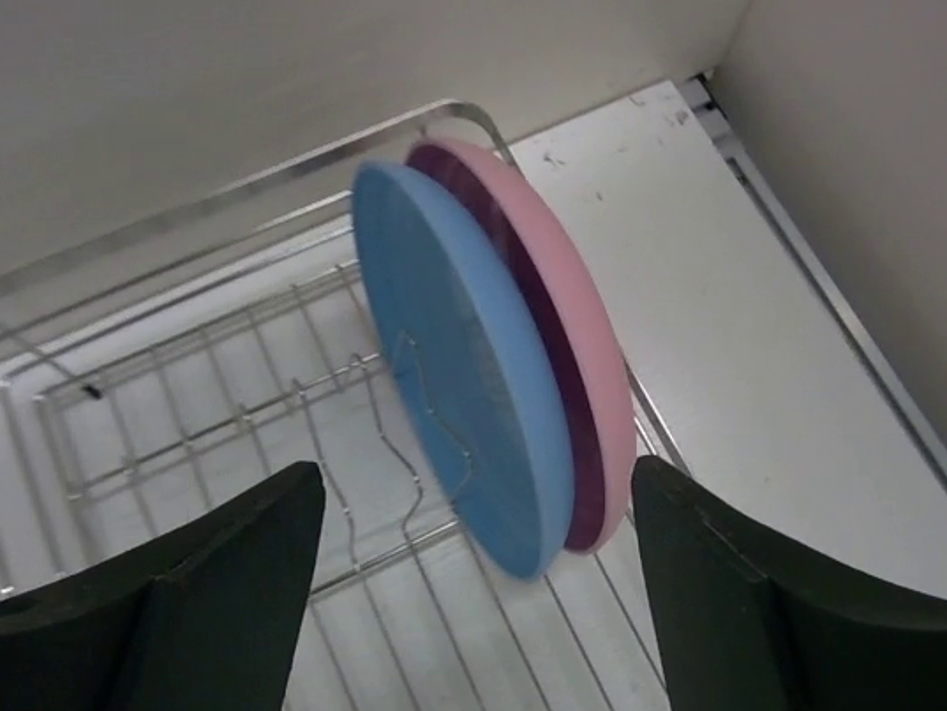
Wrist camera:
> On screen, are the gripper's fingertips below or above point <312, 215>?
Below.
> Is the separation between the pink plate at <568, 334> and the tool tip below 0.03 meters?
No.
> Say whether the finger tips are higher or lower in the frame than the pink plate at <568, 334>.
Lower.
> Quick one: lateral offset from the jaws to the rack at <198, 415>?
Left 0.171 meters.
